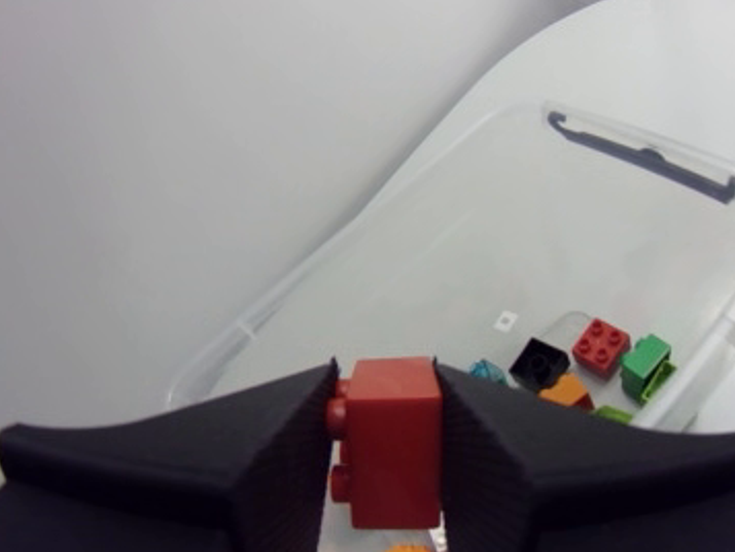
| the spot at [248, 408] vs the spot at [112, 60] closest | spot at [248, 408] |
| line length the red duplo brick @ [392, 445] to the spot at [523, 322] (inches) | 12 |
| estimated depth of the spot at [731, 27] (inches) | 17 |
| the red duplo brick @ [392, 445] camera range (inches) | 4 |
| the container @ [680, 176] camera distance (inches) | 7 |
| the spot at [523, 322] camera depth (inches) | 14 |
